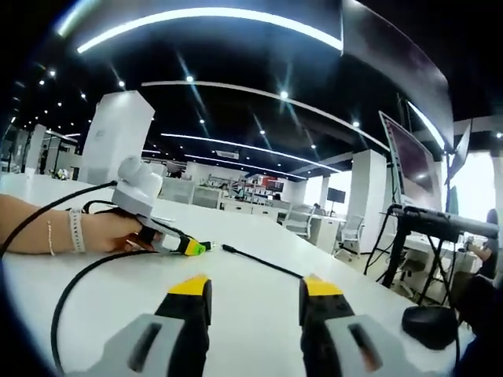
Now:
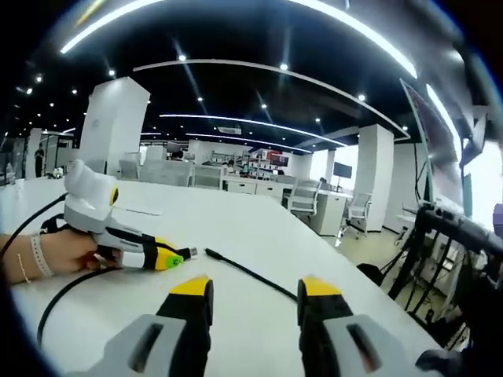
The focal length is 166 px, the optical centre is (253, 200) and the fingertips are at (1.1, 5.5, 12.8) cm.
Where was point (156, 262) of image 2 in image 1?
[187, 248]
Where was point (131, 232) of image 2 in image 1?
[164, 224]
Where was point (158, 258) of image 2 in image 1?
[189, 244]
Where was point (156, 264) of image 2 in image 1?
[187, 249]
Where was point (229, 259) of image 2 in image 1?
[242, 252]
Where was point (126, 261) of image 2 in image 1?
[165, 243]
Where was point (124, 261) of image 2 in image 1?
[164, 242]
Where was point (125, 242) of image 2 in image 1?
[164, 228]
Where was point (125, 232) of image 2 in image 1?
[159, 222]
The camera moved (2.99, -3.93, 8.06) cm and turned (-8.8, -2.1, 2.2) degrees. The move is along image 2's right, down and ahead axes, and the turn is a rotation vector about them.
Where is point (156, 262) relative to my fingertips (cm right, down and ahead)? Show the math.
Same point in image 1: (187, 248)
Lens distortion: too large to triangulate
Depth by eye: about 17.6 cm
Right of the camera: about -12.5 cm
Down from the camera: about 8.0 cm
From the fingertips = (right, down, depth) - fingertips = (-12.5, 8.0, 17.6) - (1.1, 5.5, 12.8) = (-13.6, 2.5, 4.8) cm
Is that point where the fingertips would close? no
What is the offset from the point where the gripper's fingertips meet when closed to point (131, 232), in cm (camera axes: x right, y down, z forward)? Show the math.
Same point in image 1: (164, 224)
Lens distortion: too large to triangulate
Depth by eye: about 18.3 cm
Right of the camera: about -17.1 cm
Down from the camera: about 4.6 cm
From the fingertips = (right, down, depth) - fingertips = (-17.1, 4.6, 18.3) - (1.1, 5.5, 12.8) = (-18.2, -0.9, 5.5) cm
Is that point where the fingertips would close? no
